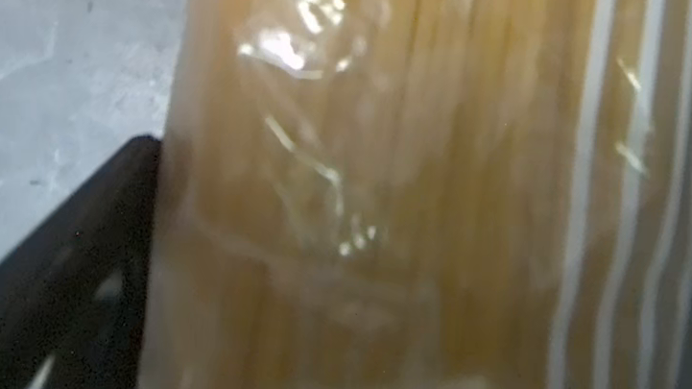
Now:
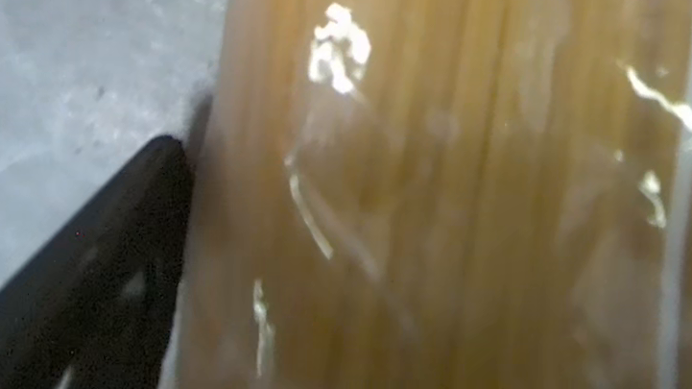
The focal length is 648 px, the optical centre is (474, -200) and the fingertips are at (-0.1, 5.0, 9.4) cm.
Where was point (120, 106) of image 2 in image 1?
[107, 20]
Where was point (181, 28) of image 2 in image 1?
out of view
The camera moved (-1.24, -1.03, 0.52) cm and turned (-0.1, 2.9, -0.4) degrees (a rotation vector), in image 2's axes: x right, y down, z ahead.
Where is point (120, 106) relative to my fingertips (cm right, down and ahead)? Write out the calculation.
Same point in image 1: (107, 20)
Lens distortion: small
Corrected for the turn = (107, 20) rotated by (0.1, -2.9, 0.4) degrees = (61, 23)
Disparity in y = 23 − 106 = -83 px
Pixels from centre = 23 − (-200) = 223 px
Depth = (focal length × move down − pixels from centre × move ahead) ÷ disparity = (648 × (-1.03) − 223 × 0.52) ÷ (-83) = (-667.44 − 115.96) ÷ (-83) = -783.4 ÷ (-83) = 9.4 cm
Right of the camera ≈ -5.2 cm
Down from the camera ≈ 4.2 cm
From the fingertips = (right, down, depth) − fingertips = (-5.2, 4.2, 9.4) − (-0.1, 5.0, 9.4) = (-5.1, -0.8, 0.0) cm
Between the fingers? no
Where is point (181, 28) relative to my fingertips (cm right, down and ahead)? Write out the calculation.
Same point in image 1: out of view, so can't triangulate
Estimated depth ≈ 10.2 cm
Right of the camera ≈ -4.6 cm
Down from the camera ≈ 3.4 cm
From the fingertips = (right, down, depth) − fingertips = (-4.6, 3.4, 10.2) − (-0.1, 5.0, 9.4) = (-4.5, -1.6, 0.8) cm
Between the fingers? maybe
